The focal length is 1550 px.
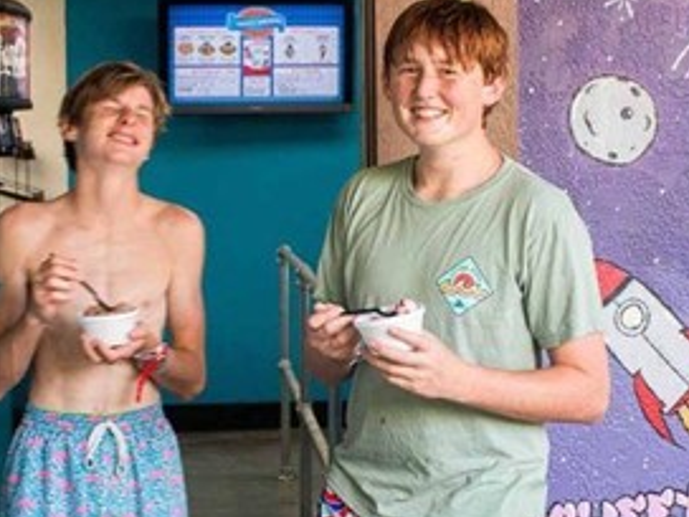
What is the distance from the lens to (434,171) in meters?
2.12

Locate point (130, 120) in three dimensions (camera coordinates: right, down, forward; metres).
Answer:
(-0.34, -0.22, 2.43)

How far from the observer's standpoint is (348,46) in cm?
660

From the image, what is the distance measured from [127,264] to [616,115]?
0.91 meters

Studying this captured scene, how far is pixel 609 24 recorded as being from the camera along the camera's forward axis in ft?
8.95

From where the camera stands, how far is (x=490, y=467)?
2.03m

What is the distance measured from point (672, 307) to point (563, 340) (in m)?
0.83

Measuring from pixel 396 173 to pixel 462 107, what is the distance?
0.17 meters

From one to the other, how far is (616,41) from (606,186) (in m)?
0.25

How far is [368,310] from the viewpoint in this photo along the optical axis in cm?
206

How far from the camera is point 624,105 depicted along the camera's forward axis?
2751mm

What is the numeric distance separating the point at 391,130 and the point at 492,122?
0.18 m

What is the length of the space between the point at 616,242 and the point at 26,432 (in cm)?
108

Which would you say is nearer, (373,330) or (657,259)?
(373,330)

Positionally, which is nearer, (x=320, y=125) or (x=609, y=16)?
(x=609, y=16)

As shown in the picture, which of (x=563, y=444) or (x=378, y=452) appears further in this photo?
(x=563, y=444)

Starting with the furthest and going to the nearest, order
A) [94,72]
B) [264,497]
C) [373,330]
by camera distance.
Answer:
[264,497] → [94,72] → [373,330]

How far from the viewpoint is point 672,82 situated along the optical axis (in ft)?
9.04

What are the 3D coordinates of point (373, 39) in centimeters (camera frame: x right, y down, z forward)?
(5, -38, 269)

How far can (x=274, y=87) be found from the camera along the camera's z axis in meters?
6.57

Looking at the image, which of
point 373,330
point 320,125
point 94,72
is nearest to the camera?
point 373,330

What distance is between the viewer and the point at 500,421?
2047 millimetres

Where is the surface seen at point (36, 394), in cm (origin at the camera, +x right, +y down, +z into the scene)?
(-49, 22, 246)
